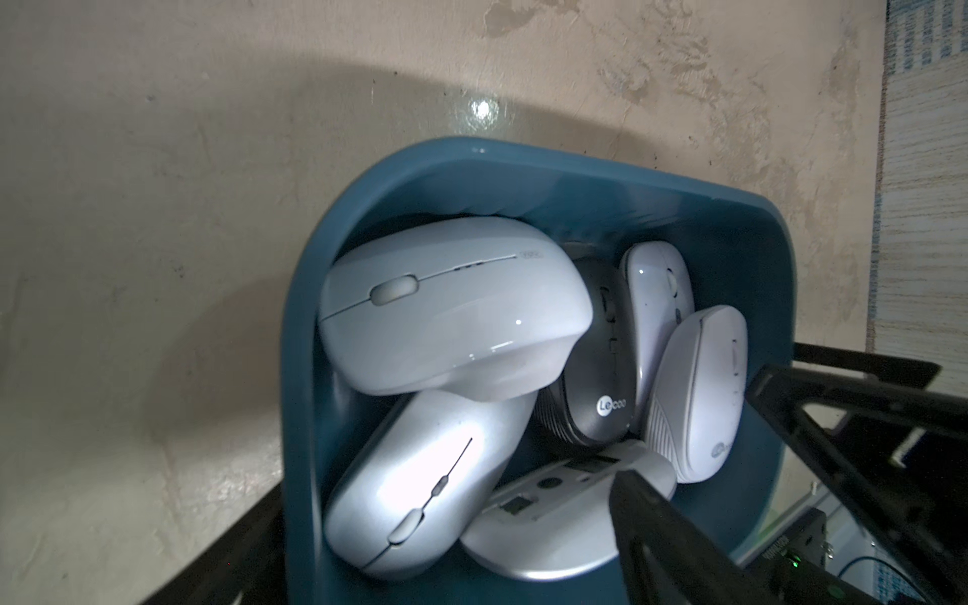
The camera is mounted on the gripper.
Input: How far must I translate sideways so my jaws align with the white mouse seen at <701, 376>? [inches]
Output: 4.2 inches right
Input: Tell me how much farther the gripper must advance to line up with the white mouse seen at <701, 376>. [inches]
Output: 2.4 inches
